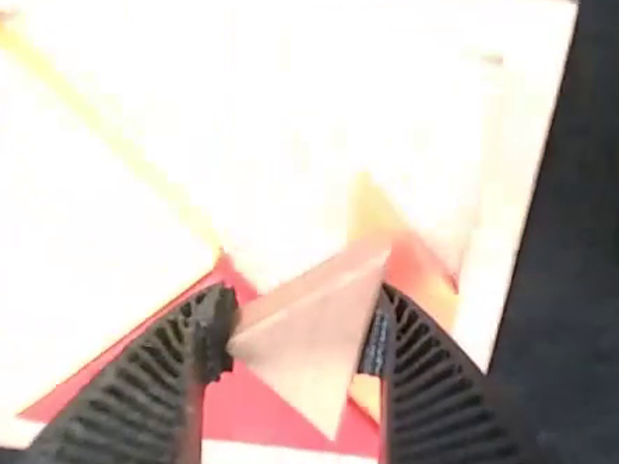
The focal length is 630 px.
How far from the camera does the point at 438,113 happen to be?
12.6 cm

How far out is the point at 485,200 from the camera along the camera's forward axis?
13.2cm

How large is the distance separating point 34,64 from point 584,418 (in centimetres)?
15.1

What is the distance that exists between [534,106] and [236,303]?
0.071m

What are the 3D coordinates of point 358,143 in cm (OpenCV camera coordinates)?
(1.0, -1.8, 13.1)

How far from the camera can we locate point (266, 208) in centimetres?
13.9

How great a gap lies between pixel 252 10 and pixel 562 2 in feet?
0.185

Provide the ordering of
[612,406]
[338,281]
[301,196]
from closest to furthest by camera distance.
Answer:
[338,281], [301,196], [612,406]

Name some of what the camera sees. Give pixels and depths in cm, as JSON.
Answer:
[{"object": "pale orange triangle", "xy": [309, 334], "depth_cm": 11.9}]

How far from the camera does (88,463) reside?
8.5cm

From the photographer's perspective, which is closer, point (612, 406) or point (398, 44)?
point (398, 44)

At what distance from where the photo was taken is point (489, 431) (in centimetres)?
9.1

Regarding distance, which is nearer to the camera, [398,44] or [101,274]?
[398,44]

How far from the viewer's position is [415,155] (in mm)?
131

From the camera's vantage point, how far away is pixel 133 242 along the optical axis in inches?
5.59

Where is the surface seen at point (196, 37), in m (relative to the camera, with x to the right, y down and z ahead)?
(-0.022, -0.038, 0.122)

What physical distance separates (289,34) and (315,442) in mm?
101

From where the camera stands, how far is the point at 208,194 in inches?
5.48
